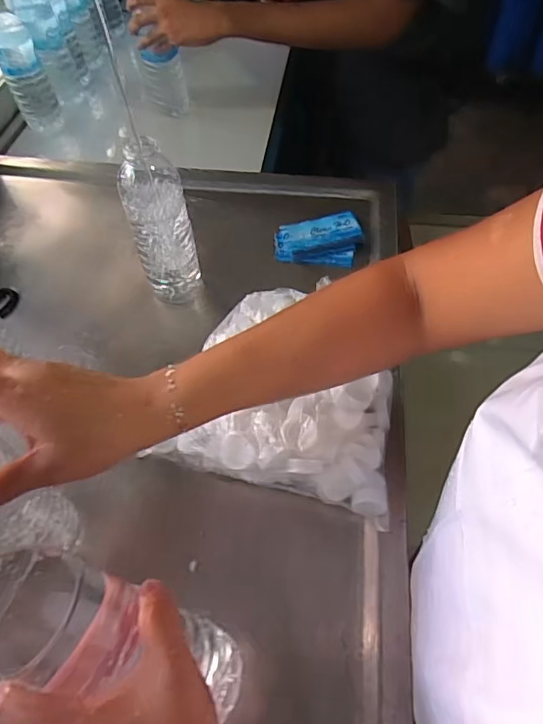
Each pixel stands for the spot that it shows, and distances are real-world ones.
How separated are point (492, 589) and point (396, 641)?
8.10 inches

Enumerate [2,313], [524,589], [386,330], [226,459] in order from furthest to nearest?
[2,313]
[226,459]
[386,330]
[524,589]

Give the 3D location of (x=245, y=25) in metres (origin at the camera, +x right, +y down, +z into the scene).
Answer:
(-0.037, -0.485, 0.669)

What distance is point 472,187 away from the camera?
75.34 inches

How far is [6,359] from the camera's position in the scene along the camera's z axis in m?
0.35

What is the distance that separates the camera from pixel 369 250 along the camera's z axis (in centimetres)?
67.6

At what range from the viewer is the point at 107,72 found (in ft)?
3.18

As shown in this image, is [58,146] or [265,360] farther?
[58,146]

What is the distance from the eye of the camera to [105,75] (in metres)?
0.97

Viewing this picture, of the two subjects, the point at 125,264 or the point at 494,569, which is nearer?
the point at 494,569

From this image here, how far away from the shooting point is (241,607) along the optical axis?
0.47 metres

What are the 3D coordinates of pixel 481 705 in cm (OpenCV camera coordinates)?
(9.8, 15.1, 25.2)

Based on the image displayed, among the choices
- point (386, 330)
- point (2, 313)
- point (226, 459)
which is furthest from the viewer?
point (2, 313)

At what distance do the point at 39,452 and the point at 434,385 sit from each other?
1.119ft

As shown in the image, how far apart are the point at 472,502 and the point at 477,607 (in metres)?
0.05

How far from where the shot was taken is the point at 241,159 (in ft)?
3.05

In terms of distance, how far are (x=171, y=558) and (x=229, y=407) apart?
0.18 meters

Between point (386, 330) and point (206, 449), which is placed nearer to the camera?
point (386, 330)

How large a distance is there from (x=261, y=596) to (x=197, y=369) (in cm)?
22.6

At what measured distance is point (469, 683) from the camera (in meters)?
0.27

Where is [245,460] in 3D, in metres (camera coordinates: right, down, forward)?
(-0.019, 0.079, 0.473)

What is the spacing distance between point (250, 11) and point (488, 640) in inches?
29.47

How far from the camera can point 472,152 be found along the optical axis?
6.368 ft
